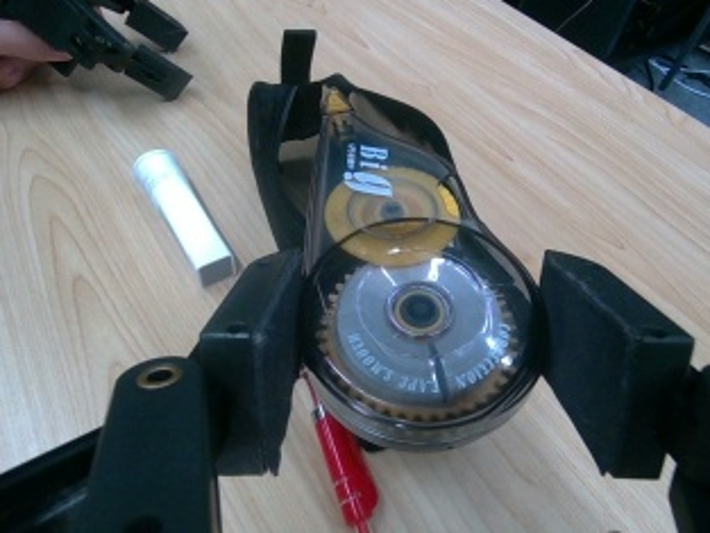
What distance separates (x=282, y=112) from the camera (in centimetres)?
24.6

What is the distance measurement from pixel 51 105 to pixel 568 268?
0.379 metres

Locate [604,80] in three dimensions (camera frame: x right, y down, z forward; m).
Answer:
(0.228, -0.170, 0.440)

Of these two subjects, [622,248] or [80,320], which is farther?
[622,248]

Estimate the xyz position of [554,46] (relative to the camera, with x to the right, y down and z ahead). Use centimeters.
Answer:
(19.5, -21.5, 47.3)

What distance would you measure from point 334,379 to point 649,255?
28.8 cm

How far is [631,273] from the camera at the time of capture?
0.964 feet

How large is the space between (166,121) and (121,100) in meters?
0.042

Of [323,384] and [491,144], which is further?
[491,144]

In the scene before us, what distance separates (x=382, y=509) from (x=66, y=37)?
319 millimetres

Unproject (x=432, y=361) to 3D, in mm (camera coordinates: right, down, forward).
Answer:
(14, 17, 89)

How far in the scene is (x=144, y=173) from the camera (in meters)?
0.282

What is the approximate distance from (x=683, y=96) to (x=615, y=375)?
79.61 inches

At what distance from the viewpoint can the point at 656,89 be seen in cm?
160.3

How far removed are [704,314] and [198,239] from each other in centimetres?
28.8

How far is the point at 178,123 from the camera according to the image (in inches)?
13.71

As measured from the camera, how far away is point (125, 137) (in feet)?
1.096

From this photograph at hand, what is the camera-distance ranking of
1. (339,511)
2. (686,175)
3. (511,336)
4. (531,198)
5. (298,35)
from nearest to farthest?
(511,336) < (339,511) < (298,35) < (531,198) < (686,175)

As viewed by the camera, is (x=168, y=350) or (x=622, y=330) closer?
(x=622, y=330)

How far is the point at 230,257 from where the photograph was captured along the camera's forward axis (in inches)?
10.00

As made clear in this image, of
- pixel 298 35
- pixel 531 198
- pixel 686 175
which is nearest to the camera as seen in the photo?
pixel 298 35

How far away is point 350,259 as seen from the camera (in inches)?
3.82

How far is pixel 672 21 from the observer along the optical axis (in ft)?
5.216
